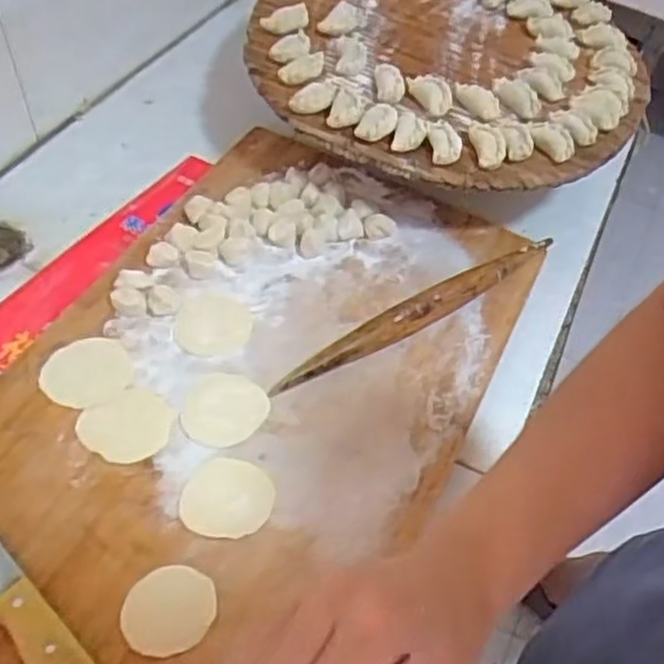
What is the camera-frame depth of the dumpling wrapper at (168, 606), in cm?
51.6
